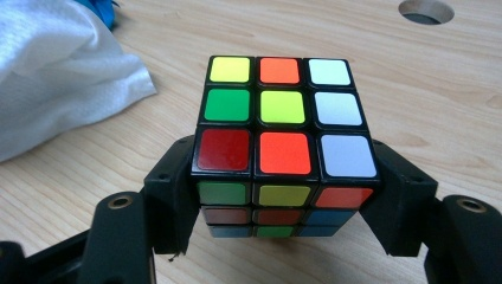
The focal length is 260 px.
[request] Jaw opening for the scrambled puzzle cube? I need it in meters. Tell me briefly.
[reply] My estimate is 0.048 m.
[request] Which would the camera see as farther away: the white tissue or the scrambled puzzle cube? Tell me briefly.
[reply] The white tissue is deeper.
